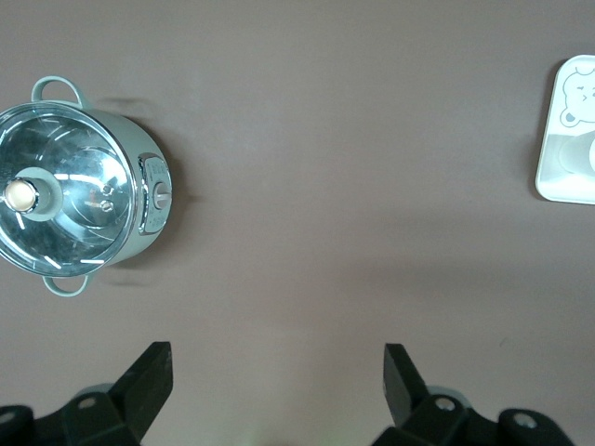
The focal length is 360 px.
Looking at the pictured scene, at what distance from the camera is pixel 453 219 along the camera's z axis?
1.966 feet

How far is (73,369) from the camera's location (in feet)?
2.245

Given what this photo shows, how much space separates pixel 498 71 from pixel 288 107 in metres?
0.334

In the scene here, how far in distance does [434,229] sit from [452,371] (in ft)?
0.859

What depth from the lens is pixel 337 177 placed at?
1.964 feet

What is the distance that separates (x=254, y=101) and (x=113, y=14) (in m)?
0.266

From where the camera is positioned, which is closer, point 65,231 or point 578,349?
point 65,231

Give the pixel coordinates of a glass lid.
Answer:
(75, 190)

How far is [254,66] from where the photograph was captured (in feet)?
1.895

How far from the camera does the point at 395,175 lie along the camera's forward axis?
59.3cm

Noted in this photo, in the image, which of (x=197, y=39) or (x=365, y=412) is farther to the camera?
(x=365, y=412)

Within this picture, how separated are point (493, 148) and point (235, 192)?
42.8cm

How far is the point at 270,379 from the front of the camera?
66.4cm

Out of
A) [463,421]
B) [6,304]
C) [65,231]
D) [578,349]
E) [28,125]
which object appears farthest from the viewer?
[6,304]

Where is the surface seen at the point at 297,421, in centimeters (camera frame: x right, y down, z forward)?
(-0.5, 36.6, 67.4)

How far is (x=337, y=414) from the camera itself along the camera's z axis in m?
0.667

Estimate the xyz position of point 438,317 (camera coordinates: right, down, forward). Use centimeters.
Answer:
(24.1, 15.8, 62.6)

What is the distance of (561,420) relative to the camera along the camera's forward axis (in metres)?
0.642
